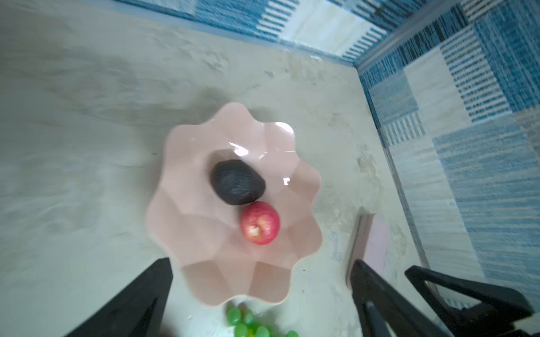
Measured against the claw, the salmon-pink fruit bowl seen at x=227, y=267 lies left.
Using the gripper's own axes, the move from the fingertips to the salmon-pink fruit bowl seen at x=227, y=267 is 0.041 metres left, 0.138 metres down and 0.104 metres forward.
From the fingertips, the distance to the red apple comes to 0.168 metres.
